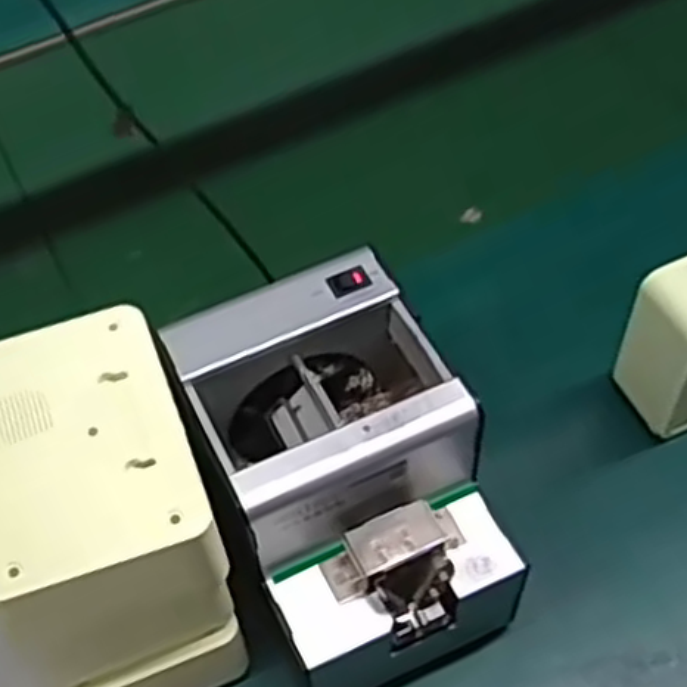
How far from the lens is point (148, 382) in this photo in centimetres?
44.8

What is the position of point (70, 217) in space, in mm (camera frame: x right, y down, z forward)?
(-220, -97, 787)

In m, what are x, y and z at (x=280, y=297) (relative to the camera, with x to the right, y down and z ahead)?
(-0.034, -0.022, 0.522)

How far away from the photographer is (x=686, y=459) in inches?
23.93

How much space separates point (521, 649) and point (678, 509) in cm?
13.8

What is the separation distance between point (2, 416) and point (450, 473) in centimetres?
23.0

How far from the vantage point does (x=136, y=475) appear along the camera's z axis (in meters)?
0.417

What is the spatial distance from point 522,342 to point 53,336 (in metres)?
0.312

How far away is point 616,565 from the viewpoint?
57.4 centimetres

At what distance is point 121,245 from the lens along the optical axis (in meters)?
0.762

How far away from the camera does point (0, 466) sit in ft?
1.370

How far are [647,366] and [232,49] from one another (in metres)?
0.607

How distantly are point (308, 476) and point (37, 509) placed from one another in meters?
0.123

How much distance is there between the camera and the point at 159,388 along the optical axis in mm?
446

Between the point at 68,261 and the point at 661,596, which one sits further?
the point at 68,261

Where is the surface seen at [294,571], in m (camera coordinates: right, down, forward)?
(-0.025, 0.116, 0.474)

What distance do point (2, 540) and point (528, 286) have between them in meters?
0.373

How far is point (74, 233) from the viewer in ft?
2.536

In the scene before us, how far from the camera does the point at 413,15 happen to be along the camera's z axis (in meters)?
0.954
